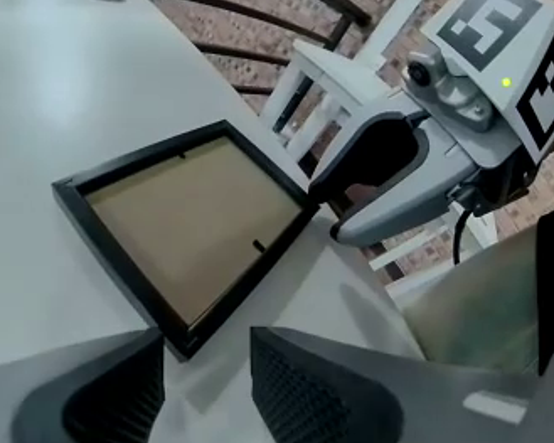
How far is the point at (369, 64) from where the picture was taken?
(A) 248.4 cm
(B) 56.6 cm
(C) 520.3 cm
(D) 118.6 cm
D

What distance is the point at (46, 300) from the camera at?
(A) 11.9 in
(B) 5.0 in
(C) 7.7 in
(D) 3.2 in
D

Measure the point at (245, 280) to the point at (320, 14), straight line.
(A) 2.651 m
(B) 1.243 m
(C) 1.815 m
C

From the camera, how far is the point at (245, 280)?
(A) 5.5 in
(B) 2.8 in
A

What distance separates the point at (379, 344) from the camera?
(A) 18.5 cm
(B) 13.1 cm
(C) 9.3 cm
A

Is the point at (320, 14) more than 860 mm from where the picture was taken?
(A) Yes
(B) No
A

